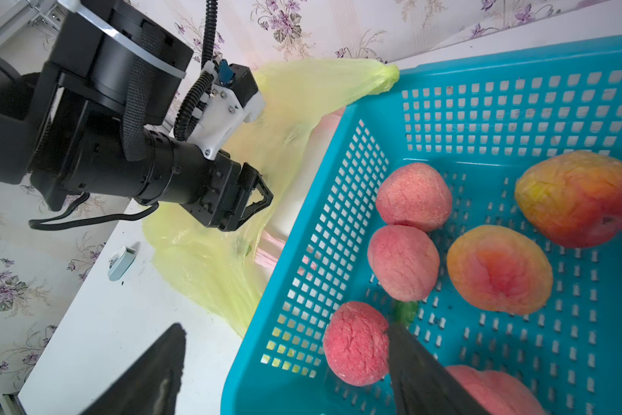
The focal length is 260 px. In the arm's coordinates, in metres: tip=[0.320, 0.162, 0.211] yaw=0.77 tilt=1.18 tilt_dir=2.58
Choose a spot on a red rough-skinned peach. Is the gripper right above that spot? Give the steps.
Red rough-skinned peach: at (357, 344)
Where the gripper would land: (385, 375)
Offset right in the image ≈ -0.014 m
Offset up in the image ≈ 0.020 m
Image right, in the arm's axes = (cos(yaw), sin(yaw)) = (cos(0.77), sin(0.77)) = (0.718, 0.696)
Image up, in the arm's axes = (-sin(yaw), cos(yaw)) = (-0.696, 0.718)
Move = offset right × image right + offset up × image up = -0.014 × (0.718, 0.696) + 0.020 × (-0.696, 0.718) = (-0.024, 0.005) m
New position = tip + move = (0.320, 0.162) + (-0.024, 0.005) = (0.296, 0.167) m
Distance to move = √((-0.024)² + 0.005²) = 0.025 m
Lined up (within 0.02 m)? 0.025 ≥ 0.02, so no
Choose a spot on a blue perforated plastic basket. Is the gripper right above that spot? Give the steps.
Blue perforated plastic basket: at (506, 104)
Where the gripper would land: (385, 375)
Offset right in the image ≈ 0.163 m
Offset up in the image ≈ 0.196 m
Image right, in the arm's axes = (cos(yaw), sin(yaw)) = (cos(0.77), sin(0.77)) = (0.718, 0.696)
Image up, in the arm's axes = (-sin(yaw), cos(yaw)) = (-0.696, 0.718)
Move = offset right × image right + offset up × image up = 0.163 × (0.718, 0.696) + 0.196 × (-0.696, 0.718) = (-0.019, 0.254) m
New position = tip + move = (0.320, 0.162) + (-0.019, 0.254) = (0.301, 0.416) m
Distance to move = √((-0.019)² + 0.254²) = 0.255 m
Lined up (within 0.02 m)? 0.255 ≥ 0.02, so no
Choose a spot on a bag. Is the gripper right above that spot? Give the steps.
Bag: at (388, 74)
Where the gripper would land: (385, 375)
Offset right in the image ≈ 0.074 m
Offset up in the image ≈ 0.225 m
Image right, in the arm's axes = (cos(yaw), sin(yaw)) = (cos(0.77), sin(0.77)) = (0.718, 0.696)
Image up, in the arm's axes = (-sin(yaw), cos(yaw)) = (-0.696, 0.718)
Move = offset right × image right + offset up × image up = 0.074 × (0.718, 0.696) + 0.225 × (-0.696, 0.718) = (-0.103, 0.213) m
New position = tip + move = (0.320, 0.162) + (-0.103, 0.213) = (0.217, 0.375) m
Distance to move = √((-0.103)² + 0.213²) = 0.237 m
Lined up (within 0.02 m)? 0.237 ≥ 0.02, so no
